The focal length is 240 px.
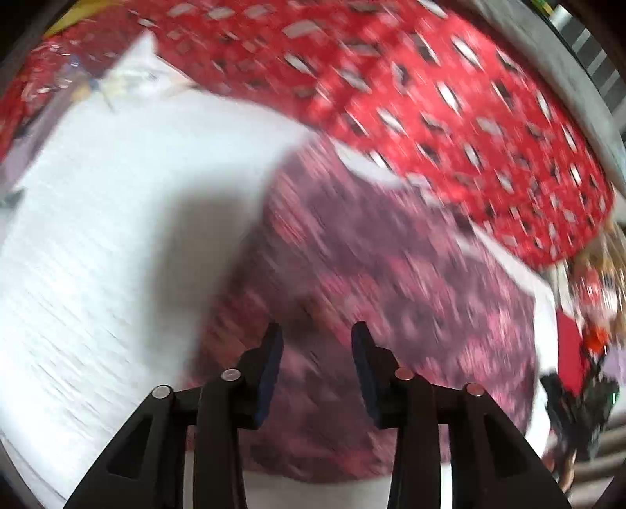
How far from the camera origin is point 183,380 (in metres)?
0.123

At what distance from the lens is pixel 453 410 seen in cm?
6.2

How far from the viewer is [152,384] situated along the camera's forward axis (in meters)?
0.112

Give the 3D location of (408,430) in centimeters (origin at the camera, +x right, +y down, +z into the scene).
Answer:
(2.5, 4.4, 5.0)

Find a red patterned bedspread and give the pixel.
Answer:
(430, 98)

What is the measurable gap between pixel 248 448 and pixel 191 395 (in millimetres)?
80

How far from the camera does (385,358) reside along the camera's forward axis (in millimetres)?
88

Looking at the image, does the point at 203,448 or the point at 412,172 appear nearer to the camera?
the point at 203,448

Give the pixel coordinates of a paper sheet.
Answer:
(137, 74)

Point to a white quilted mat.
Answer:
(98, 235)

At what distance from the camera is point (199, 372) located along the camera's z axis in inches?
5.06

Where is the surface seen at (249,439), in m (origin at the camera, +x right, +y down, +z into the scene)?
(-0.040, 0.109, 0.117)

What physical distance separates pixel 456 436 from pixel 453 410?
0.034ft

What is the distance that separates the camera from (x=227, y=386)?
69mm

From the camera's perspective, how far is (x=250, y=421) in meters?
0.063

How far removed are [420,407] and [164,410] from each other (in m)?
0.080

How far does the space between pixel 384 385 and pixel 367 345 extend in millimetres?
25

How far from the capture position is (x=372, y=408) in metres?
0.071
